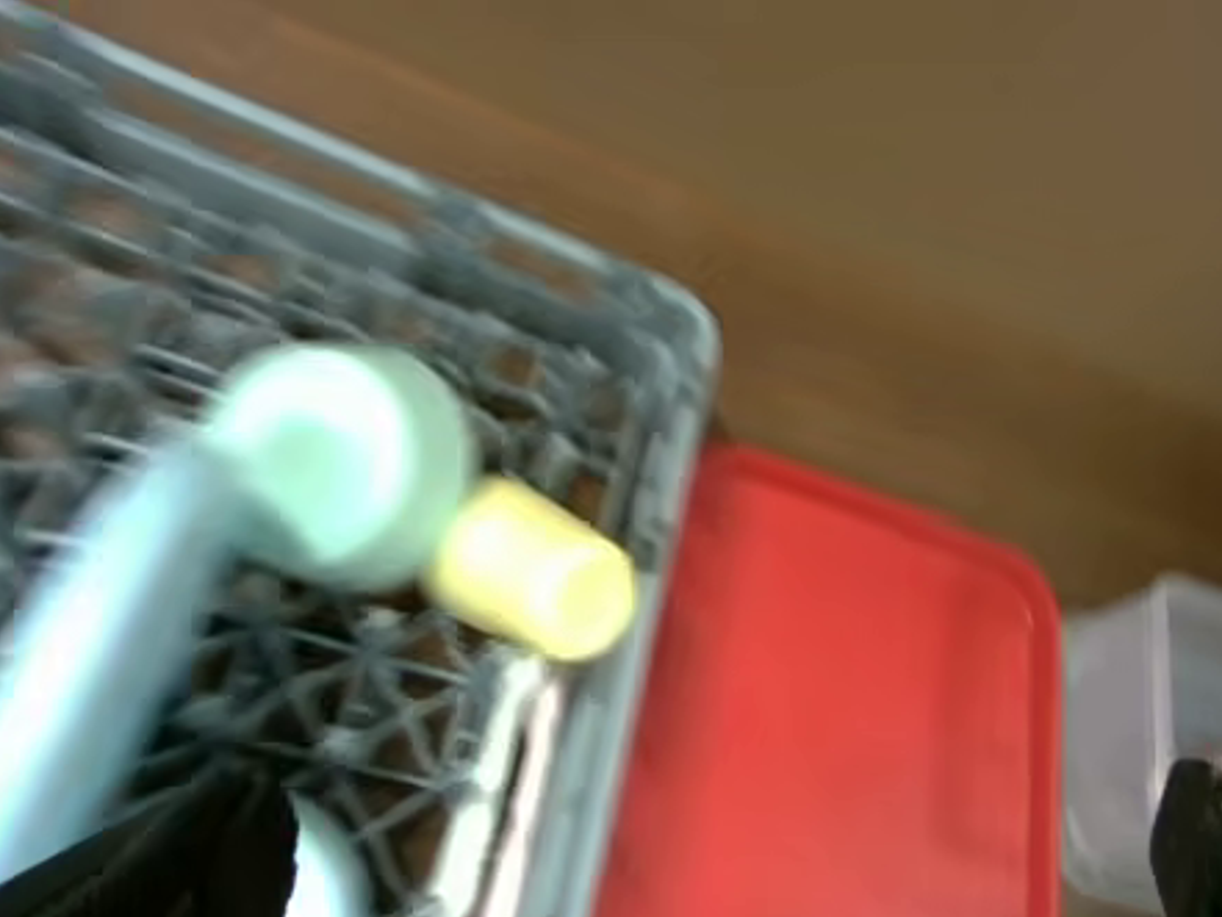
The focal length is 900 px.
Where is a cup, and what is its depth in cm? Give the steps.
Pixel: (536, 566)
Edge pixels: (449, 524), (623, 633)
Apparent span = √((623 − 449)² + (633 − 524)²) = 205 px
Physical span ≈ 9.5 cm
Distance from the camera = focal length × physical span / apparent span = 900 × 9.5 / 205 = 41.7 cm
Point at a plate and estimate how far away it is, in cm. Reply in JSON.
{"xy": [73, 655], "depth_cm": 23.4}
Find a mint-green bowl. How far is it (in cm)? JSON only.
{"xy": [336, 461], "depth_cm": 37.8}
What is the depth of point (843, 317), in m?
0.674
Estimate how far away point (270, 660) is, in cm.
42.3
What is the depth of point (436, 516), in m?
0.400
